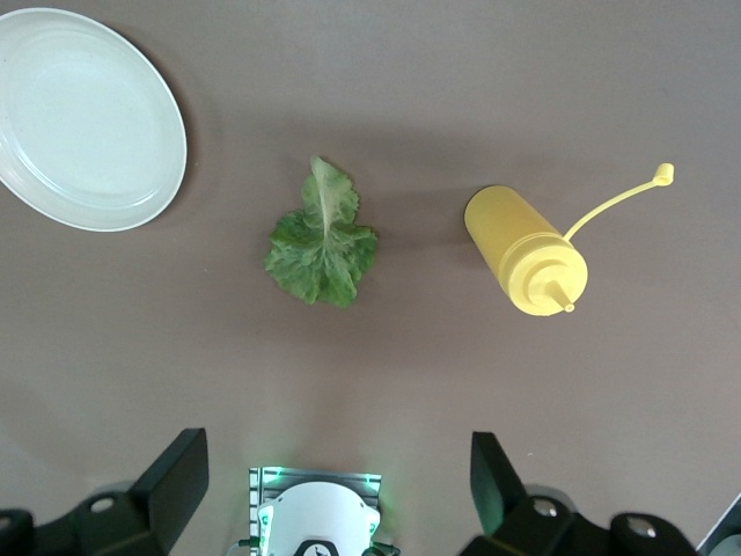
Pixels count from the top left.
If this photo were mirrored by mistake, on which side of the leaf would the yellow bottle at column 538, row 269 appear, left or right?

left

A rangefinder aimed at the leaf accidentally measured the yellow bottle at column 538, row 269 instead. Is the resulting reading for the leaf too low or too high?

too low

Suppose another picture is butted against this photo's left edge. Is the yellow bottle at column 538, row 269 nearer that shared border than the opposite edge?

no

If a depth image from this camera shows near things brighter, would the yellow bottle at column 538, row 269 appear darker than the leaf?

no

